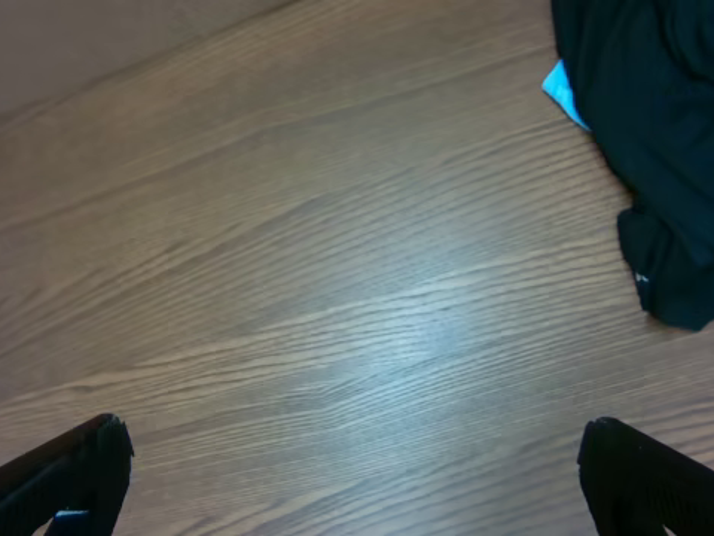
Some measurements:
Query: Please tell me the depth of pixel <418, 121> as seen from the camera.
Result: 51.4 centimeters.
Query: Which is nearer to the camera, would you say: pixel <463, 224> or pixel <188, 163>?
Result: Pixel <463, 224>.
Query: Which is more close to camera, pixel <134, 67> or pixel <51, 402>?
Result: Pixel <51, 402>.
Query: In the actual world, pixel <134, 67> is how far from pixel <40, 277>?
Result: 28.4 centimeters.
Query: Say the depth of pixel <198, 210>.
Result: 54.2 centimeters.
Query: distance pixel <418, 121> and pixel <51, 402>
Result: 50.3 centimeters.
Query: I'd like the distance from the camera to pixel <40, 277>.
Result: 56.3 centimeters.
